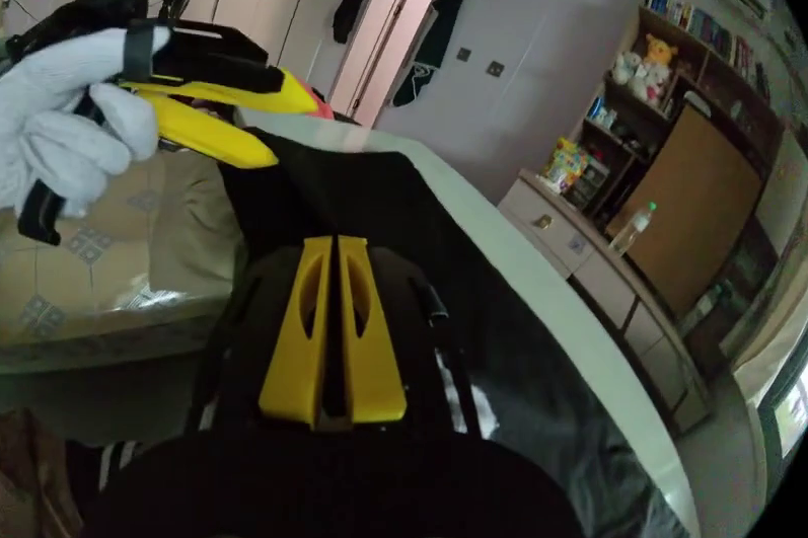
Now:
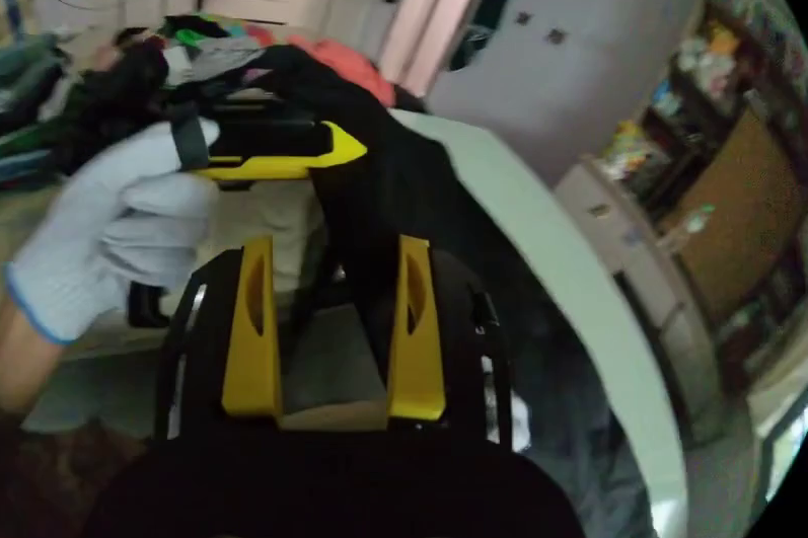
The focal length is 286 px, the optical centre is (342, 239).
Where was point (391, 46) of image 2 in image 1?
[341, 84]
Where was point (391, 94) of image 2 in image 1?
[339, 119]
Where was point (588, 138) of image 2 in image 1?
[528, 159]
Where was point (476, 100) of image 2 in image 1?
[421, 133]
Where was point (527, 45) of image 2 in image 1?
[468, 78]
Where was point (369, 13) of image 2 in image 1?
[321, 52]
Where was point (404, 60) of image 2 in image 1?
[352, 97]
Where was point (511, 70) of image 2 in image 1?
[453, 102]
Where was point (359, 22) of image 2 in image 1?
[310, 62]
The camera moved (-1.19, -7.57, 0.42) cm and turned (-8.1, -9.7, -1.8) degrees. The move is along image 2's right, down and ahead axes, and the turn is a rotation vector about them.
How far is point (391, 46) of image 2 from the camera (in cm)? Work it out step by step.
Match in image 1: (341, 84)
Lens distortion: too large to triangulate
Estimated depth ≈ 294.1 cm
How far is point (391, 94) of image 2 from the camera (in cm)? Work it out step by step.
Match in image 1: (339, 119)
Lens distortion: too large to triangulate
Estimated depth ≈ 102.1 cm
